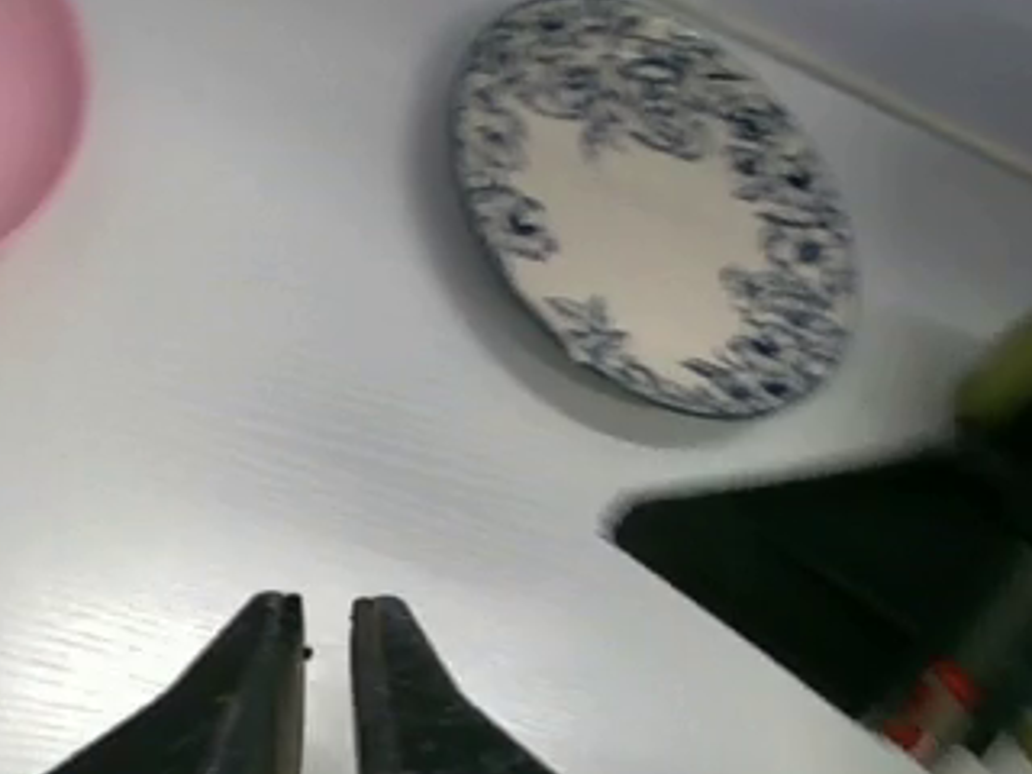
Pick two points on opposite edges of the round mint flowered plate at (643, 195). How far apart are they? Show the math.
Real span ≈ 21.4 cm
Edge pixels: (496, 24), (811, 388)
Apparent span = √((811 - 496)² + (388 - 24)²) = 481 px
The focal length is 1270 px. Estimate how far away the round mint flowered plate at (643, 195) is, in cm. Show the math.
Depth = focal length × real span / apparent span = 1270 × 21.4 / 481 = 56.5 cm
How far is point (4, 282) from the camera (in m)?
0.433
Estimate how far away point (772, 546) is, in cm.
29.5
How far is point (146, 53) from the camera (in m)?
0.497
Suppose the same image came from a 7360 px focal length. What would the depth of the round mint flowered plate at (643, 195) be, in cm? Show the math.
Depth = focal length × real span / apparent span = 7360 × 21.4 / 481 = 327.5 cm
